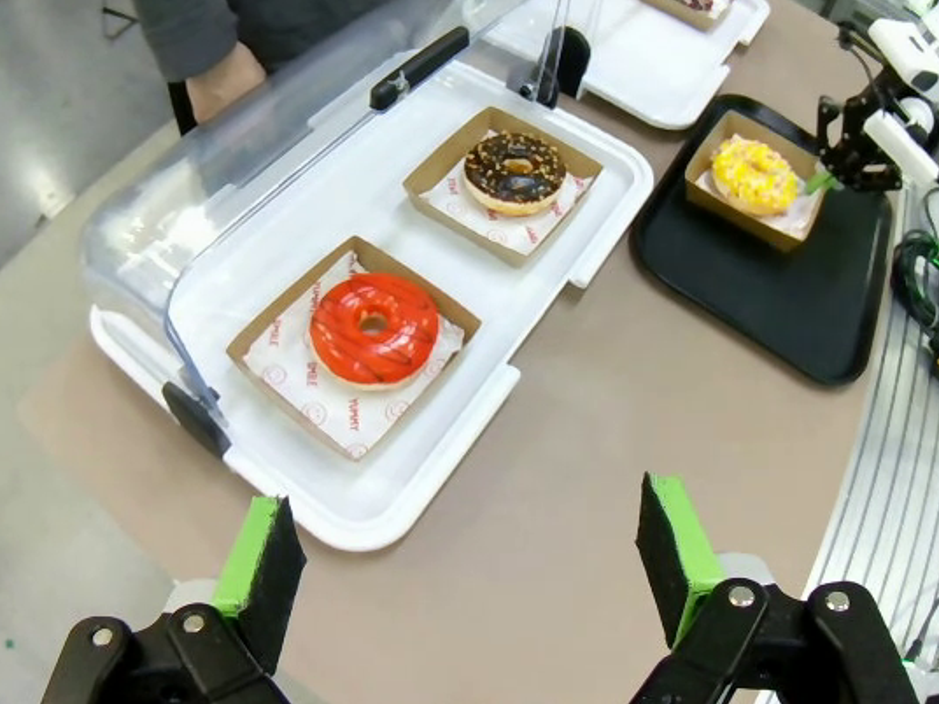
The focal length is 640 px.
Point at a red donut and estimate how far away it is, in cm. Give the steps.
Location: (375, 323)
Opposite edges: (319, 305), (428, 354)
Apparent size = √((428 - 319)² + (354 - 305)²) = 120 px
Actual size ≈ 8.8 cm
Distance from the camera = focal length × actual size / apparent size = 640 × 8.8 / 120 = 46.9 cm
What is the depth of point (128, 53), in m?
2.03
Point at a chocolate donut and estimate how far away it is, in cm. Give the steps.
Location: (512, 170)
Opposite edges: (465, 173), (564, 173)
Apparent size = 564 - 465 = 99 px
Actual size ≈ 9.3 cm
Distance from the camera = focal length × actual size / apparent size = 640 × 9.3 / 99 = 60.1 cm
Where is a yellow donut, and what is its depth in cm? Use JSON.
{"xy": [754, 177], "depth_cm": 56.1}
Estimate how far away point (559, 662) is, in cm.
37.9
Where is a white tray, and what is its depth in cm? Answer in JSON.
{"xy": [365, 503], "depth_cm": 41.8}
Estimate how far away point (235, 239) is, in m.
0.53
